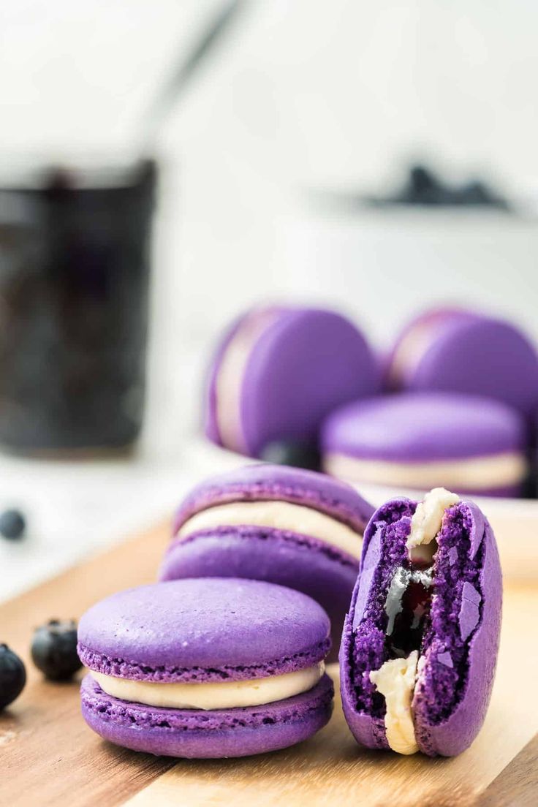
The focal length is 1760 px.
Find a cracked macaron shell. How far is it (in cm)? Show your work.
Position in the image: (476, 658)
Opposite edges: (425, 753), (457, 506)
Apparent size = sqrt((457 - 425)^2 + (753 - 506)^2) = 249 px
Real size ≈ 4.3 cm
Distance = focal length * real size / apparent size = 1760 * 4.3 / 249 = 30.4 cm
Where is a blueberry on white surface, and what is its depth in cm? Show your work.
Position in the image: (291, 455)
Opposite edges: (262, 449), (319, 458)
Apparent size = sqrt((319 - 262)^2 + (458 - 449)^2) = 58 px
Real size ≈ 1.5 cm
Distance = focal length * real size / apparent size = 1760 * 1.5 / 58 = 45.5 cm
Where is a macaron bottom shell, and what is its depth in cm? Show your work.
Position in the image: (207, 724)
Opposite edges: (88, 724), (327, 720)
Apparent size = sqrt((327 - 88)^2 + (724 - 720)^2) = 239 px
Real size ≈ 4.2 cm
Distance = focal length * real size / apparent size = 1760 * 4.2 / 239 = 30.9 cm
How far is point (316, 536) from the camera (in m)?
0.342
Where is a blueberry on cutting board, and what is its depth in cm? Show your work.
Position in the image: (55, 650)
Opposite edges: (55, 619), (57, 680)
Apparent size = sqrt((57 - 55)^2 + (680 - 619)^2) = 61 px
Real size ≈ 1.2 cm
Distance = focal length * real size / apparent size = 1760 * 1.2 / 61 = 34.6 cm
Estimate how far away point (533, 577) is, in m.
0.401
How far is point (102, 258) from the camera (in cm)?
52.3
